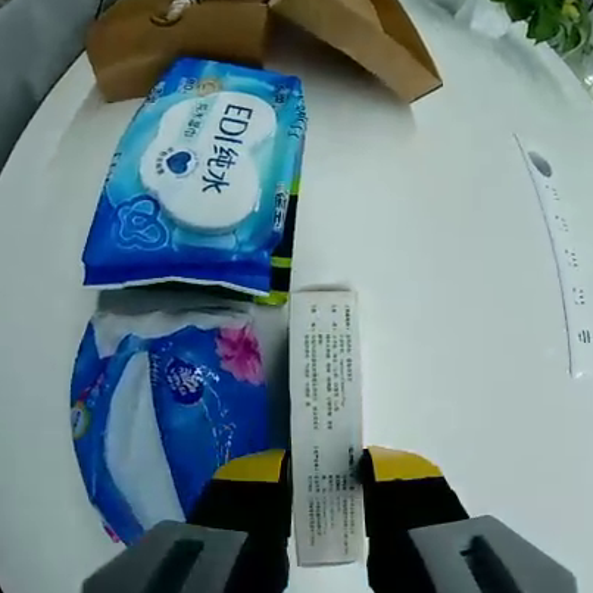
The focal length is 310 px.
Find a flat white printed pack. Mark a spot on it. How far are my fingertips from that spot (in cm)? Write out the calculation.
Where the fingertips would meet: pixel (352, 440), depth ≈ 12.8 cm
Flat white printed pack: pixel (327, 423), depth ≈ 11.0 cm
Ahead = object depth − fingertip depth = 11.0 − 12.8 = -1.8 cm
Right of the fingertips ≈ -1.1 cm
Down from the fingertips ≈ -1.5 cm
Straight-line distance = √(ahead² + right² + down²) = √((-1.8)² + (-1.1)² + (-1.5)²) = 2.6 cm
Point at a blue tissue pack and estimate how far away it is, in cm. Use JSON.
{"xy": [156, 415], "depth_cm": 10.5}
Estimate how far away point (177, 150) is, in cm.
14.3
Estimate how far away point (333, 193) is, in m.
0.205
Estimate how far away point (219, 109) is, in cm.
15.8
